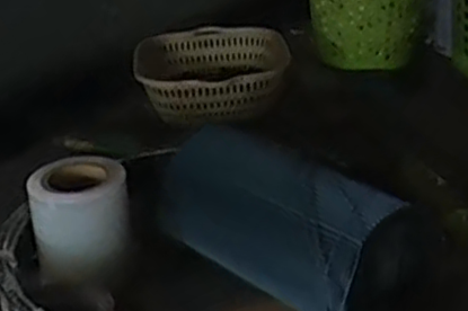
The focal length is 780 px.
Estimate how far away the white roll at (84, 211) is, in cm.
67.7
